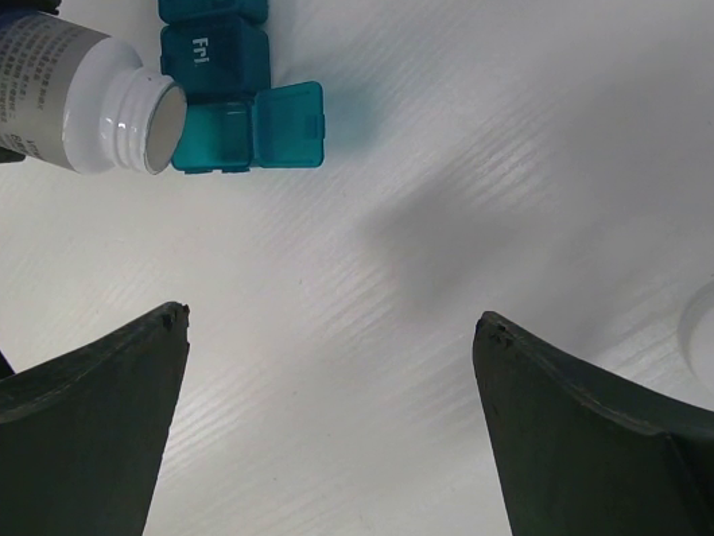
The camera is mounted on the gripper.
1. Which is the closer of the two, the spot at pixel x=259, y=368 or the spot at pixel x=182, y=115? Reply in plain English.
Closer: the spot at pixel x=182, y=115
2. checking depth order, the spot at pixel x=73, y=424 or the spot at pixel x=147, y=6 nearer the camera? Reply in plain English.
The spot at pixel x=73, y=424, I think.
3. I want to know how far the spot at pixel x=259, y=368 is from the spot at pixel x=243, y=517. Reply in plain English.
Around 84 mm.
